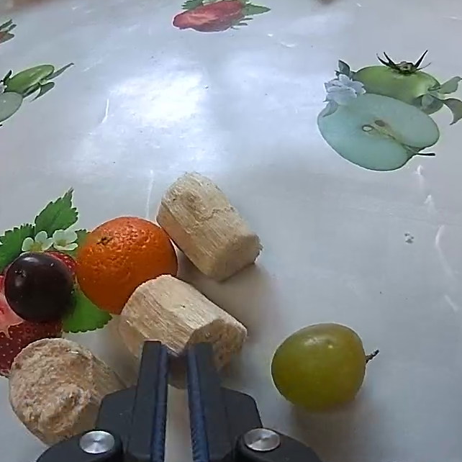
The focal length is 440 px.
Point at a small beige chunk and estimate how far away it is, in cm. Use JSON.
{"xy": [203, 223], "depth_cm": 15.0}
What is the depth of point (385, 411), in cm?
11.9
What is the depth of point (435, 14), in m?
0.247
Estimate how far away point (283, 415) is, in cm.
12.8
